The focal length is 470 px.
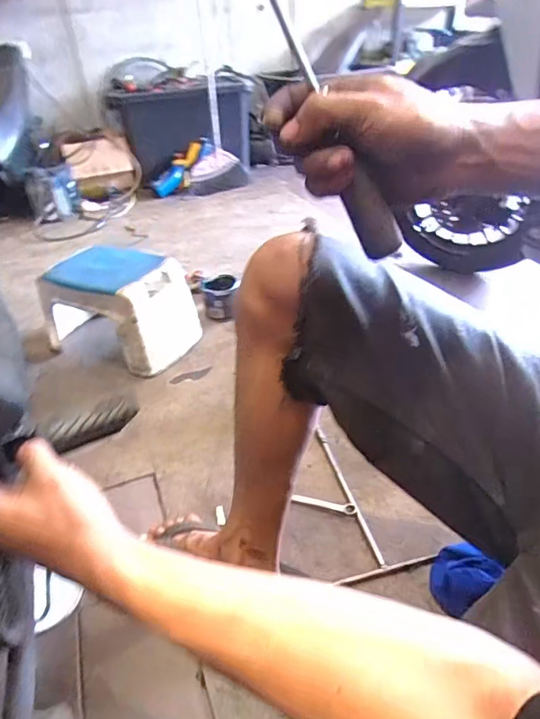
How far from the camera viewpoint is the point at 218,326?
4.230 feet

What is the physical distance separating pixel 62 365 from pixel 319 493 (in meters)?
0.698

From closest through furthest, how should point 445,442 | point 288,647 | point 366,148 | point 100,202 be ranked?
point 288,647, point 366,148, point 445,442, point 100,202

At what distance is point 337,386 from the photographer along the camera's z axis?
418mm

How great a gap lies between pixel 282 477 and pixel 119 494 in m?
0.427

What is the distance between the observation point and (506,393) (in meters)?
0.406

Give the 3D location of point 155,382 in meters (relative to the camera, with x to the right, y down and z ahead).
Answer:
(-0.265, 0.053, 1.087)

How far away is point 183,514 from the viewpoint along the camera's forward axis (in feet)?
2.584

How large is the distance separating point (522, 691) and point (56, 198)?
2.685m

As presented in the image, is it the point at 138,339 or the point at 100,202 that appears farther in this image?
the point at 100,202

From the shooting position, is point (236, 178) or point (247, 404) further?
point (236, 178)

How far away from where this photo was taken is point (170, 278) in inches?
45.70

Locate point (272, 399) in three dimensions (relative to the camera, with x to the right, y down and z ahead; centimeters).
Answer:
(0.2, 4.0, 47.3)

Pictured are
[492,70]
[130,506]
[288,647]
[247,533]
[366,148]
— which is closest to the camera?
[288,647]

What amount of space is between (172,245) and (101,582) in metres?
1.775

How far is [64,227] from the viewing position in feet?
7.452

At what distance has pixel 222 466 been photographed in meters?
0.842

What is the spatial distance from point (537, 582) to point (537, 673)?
0.135m

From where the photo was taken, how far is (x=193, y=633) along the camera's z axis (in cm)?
26.7

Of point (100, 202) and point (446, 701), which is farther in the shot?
point (100, 202)

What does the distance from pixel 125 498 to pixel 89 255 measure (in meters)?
0.670

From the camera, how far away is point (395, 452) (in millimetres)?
431

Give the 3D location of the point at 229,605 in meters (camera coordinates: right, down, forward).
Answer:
(-0.023, 0.141, 0.269)
